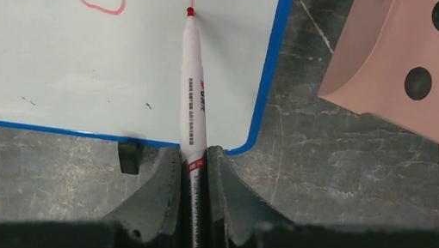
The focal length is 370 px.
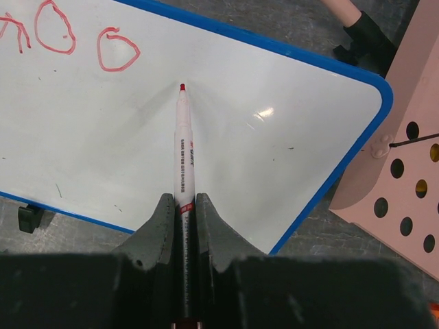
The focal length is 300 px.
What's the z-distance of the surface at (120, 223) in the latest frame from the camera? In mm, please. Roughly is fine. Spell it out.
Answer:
two hundred seventy-nine millimetres
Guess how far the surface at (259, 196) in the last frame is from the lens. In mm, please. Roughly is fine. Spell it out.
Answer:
two hundred thirty-seven millimetres
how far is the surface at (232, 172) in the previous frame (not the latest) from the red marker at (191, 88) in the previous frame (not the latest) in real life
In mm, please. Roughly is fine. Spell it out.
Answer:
fifty-one millimetres
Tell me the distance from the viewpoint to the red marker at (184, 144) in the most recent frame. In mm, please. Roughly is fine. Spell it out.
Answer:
one hundred fifty-three millimetres
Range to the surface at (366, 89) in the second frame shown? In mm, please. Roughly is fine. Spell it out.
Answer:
one hundred eighty-five millimetres
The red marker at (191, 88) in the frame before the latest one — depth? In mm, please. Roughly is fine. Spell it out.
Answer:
one hundred fifty-two millimetres
